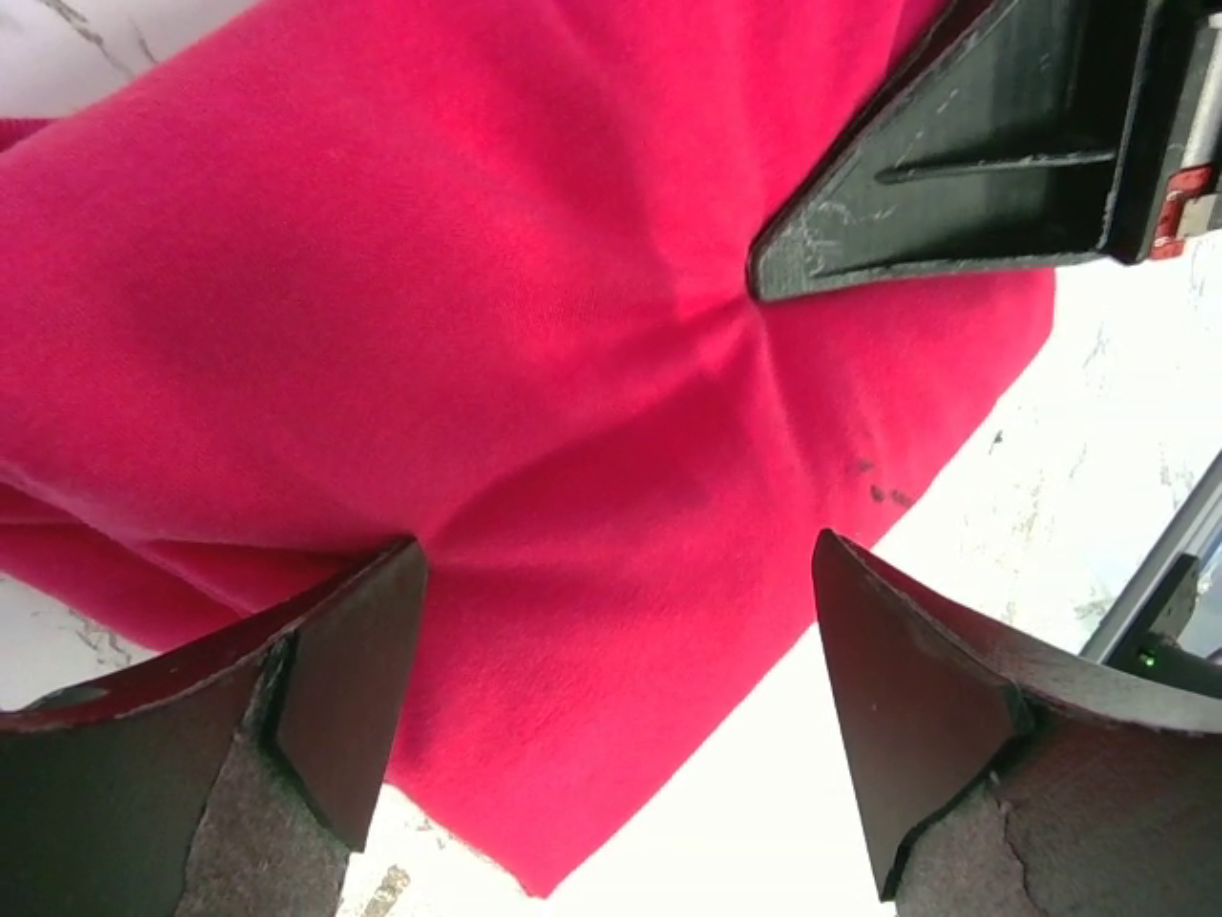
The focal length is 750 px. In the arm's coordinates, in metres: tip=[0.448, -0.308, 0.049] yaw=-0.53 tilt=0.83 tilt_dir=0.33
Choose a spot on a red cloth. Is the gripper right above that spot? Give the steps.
Red cloth: pixel (384, 268)
Spot straight below the gripper: (589, 541)
Error right in the picture: about -0.036 m
Error up in the picture: about 0.056 m
Picture right, in the arm's axes = (cos(yaw), sin(yaw)) = (cos(-0.53), sin(-0.53)) = (0.863, -0.506)
Picture up, in the arm's axes = (-sin(yaw), cos(yaw)) = (0.506, 0.863)
Move = error right * picture right + error up * picture up = -0.036 * (0.863, -0.506) + 0.056 * (0.506, 0.863) = (-0.003, 0.067) m
New position = tip + move = (0.448, -0.308) + (-0.003, 0.067) = (0.445, -0.241) m
Distance to move = sqrt((-0.003)^2 + 0.067^2) = 0.067 m
Lined up (within 0.02 m)? 0.067 >= 0.02, so no
